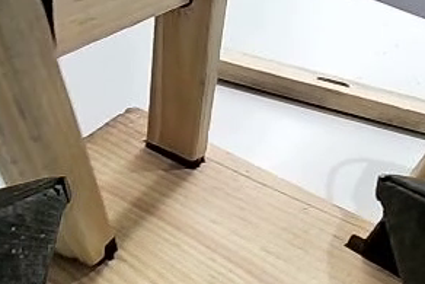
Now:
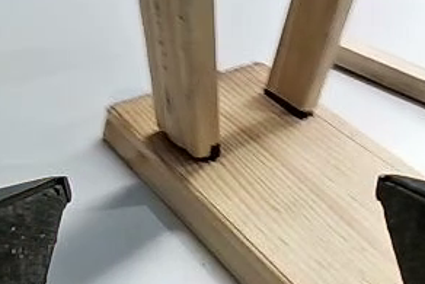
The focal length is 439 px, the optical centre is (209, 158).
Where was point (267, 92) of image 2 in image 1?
[149, 145]
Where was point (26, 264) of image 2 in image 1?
on the gripper
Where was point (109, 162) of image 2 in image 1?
out of view
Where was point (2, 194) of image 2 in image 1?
on the gripper
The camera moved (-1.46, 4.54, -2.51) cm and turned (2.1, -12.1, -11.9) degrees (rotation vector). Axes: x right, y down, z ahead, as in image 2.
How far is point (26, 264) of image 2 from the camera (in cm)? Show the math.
Same point in image 1: it moves with the camera, so can't triangulate
Depth by eye ≈ 8.2 cm
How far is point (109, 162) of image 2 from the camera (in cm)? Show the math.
Same point in image 1: out of view, so can't triangulate
Depth by eye ≈ 26.5 cm
